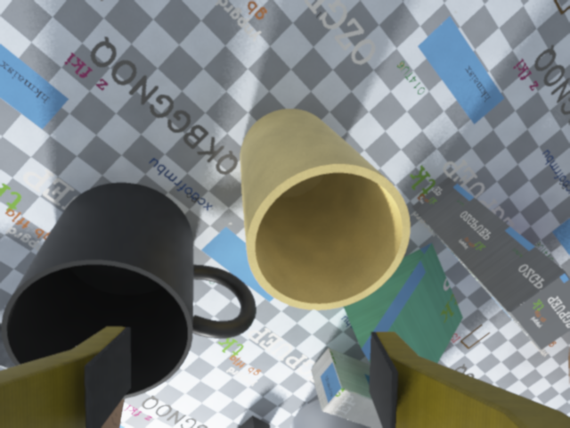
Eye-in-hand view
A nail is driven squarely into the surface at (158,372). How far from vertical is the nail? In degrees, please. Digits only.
90
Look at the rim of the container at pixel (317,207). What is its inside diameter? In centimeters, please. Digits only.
6.7
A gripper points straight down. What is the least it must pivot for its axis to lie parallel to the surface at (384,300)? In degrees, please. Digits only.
0
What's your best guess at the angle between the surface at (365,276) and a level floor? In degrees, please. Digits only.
88
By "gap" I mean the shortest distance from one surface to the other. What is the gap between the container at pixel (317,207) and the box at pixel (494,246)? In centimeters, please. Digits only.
6.3
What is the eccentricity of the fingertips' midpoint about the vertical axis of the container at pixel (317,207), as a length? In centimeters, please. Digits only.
4.3
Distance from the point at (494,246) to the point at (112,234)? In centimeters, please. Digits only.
20.6
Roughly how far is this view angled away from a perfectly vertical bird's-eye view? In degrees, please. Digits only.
29
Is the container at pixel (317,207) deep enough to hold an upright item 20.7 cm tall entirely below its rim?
no
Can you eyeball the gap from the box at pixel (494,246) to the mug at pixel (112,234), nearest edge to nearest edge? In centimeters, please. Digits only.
12.3
